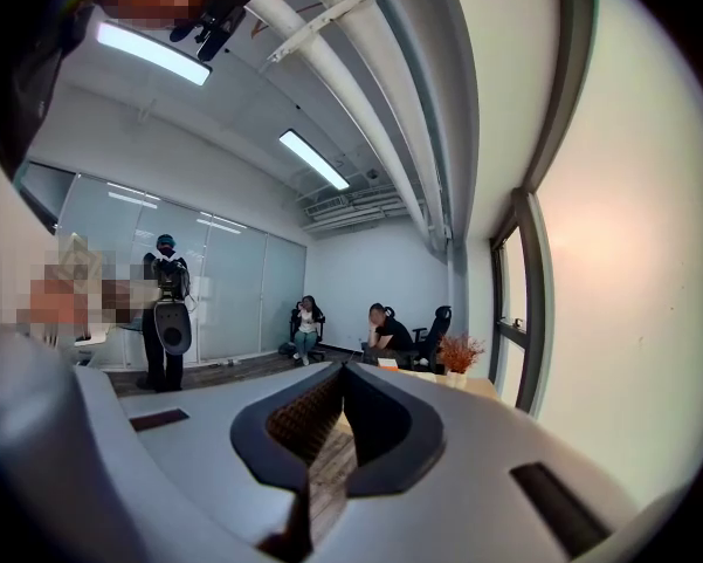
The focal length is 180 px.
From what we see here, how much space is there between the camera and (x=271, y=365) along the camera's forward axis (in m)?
2.569

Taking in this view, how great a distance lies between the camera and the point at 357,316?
3.477m

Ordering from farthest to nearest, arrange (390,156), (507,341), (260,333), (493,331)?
(260,333), (493,331), (507,341), (390,156)

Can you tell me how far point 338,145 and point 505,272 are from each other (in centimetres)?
255.7

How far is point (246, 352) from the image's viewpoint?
275.6 centimetres

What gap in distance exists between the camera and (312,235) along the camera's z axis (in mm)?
4200

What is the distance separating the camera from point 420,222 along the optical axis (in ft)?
5.975

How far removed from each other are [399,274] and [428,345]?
149.8 cm

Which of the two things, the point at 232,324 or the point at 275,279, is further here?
the point at 275,279

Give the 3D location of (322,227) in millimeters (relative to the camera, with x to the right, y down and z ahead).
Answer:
(-633, -1169, 3711)

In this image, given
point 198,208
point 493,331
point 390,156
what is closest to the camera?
point 390,156

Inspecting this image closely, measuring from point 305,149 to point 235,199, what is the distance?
5.741ft

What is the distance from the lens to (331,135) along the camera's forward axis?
191.8 centimetres

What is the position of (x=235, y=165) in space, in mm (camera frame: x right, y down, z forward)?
(-2088, -2092, 2492)

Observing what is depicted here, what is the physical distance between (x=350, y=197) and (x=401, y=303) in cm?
222.4

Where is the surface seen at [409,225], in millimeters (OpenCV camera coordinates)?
(1086, -1036, 3112)

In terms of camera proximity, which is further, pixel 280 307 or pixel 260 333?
pixel 280 307

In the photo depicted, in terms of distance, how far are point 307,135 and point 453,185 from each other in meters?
2.137

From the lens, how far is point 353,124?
1.767 metres

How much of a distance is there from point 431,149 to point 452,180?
417mm

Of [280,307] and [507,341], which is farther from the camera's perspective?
[280,307]

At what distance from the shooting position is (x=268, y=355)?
3.048 m

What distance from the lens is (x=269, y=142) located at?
2.122 meters
